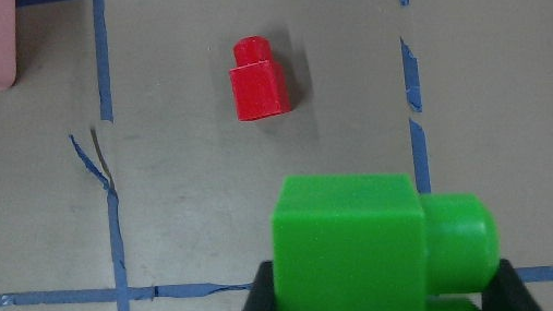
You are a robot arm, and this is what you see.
Input: Could a parallel gripper set to 2.1 inches close around the red block at (257, 78)? (yes/no)
Output: Yes
Input: So how long's the red block at (257, 78)? Round it.
Output: 2 inches
Input: What's the distance to the green block at (363, 249) from the camera position? Round it.
Output: 5 inches
Input: what is distance of the red block at (257, 78) to the camera
Round it.
Output: 14 inches
